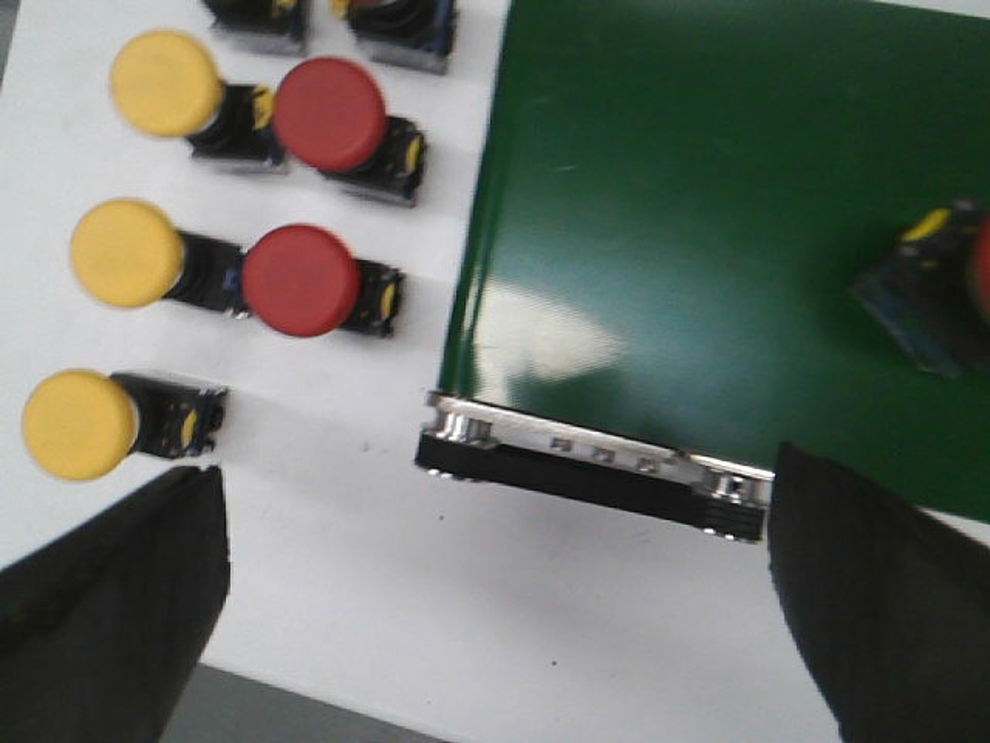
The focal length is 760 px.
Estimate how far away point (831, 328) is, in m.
0.233
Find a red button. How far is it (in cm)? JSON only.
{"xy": [300, 271], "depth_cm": 24.5}
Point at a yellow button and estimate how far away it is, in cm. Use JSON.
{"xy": [81, 417], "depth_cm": 25.1}
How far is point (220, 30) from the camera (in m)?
0.306
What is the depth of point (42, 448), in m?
0.252
